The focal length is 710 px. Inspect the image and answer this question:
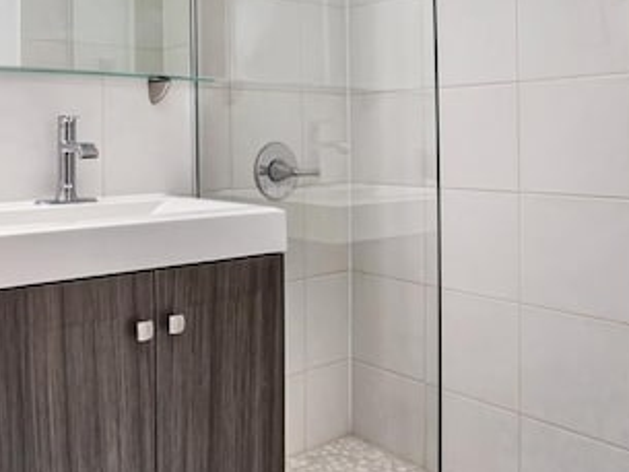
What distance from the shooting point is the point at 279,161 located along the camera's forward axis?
166 centimetres

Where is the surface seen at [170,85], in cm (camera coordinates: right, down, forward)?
(-36, -37, 172)

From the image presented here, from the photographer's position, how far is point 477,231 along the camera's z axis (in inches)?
81.0

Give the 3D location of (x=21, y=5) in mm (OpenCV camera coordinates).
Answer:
(-640, -508, 1484)

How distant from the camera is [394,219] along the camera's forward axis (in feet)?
4.69

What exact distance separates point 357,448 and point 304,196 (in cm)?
58

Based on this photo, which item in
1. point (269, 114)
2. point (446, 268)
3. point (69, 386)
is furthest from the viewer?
point (446, 268)

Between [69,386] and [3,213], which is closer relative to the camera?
[69,386]

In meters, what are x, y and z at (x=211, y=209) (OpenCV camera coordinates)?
(-0.21, -0.05, 1.43)

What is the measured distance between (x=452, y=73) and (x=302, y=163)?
0.68 m

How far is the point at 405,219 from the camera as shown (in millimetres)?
1408

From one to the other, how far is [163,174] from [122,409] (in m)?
0.72

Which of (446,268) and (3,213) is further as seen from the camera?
(446,268)

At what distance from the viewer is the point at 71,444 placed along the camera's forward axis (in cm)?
110

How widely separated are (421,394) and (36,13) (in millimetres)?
1149

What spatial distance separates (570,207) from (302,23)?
0.80m

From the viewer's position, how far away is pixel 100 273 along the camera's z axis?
1.12m

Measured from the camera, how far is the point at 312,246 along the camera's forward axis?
1611 millimetres

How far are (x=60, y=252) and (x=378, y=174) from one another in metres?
0.66

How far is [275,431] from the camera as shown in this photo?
4.65 ft

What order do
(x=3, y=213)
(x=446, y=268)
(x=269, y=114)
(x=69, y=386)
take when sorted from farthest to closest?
(x=446, y=268) > (x=269, y=114) > (x=3, y=213) > (x=69, y=386)

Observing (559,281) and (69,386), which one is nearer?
(69,386)

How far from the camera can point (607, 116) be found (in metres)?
1.80
